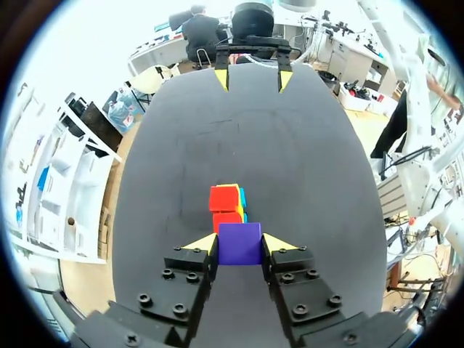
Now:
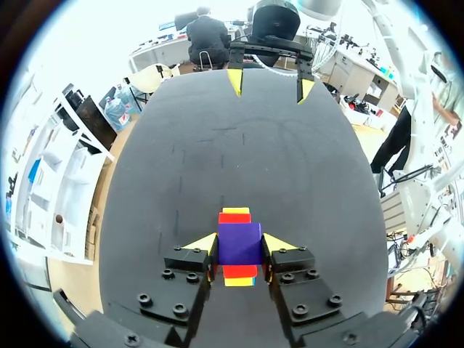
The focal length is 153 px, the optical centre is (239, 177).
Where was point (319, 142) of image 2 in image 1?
[310, 127]
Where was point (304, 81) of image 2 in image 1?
[283, 72]
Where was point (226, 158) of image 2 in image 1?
[223, 148]
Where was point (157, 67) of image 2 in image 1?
[157, 68]
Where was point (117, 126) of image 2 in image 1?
[122, 128]
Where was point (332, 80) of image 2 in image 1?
[331, 68]
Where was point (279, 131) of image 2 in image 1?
[272, 120]
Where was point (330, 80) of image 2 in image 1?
[329, 68]
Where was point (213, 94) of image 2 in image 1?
[209, 90]
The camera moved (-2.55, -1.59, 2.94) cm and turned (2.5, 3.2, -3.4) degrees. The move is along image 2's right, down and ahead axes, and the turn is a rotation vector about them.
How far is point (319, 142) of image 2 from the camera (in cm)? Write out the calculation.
In image 1: (310, 127)
Lens distortion: too large to triangulate
Depth ≈ 33.2 cm
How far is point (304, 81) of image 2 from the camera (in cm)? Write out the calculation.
In image 1: (283, 72)
Lens distortion: too large to triangulate
Depth ≈ 17.5 cm
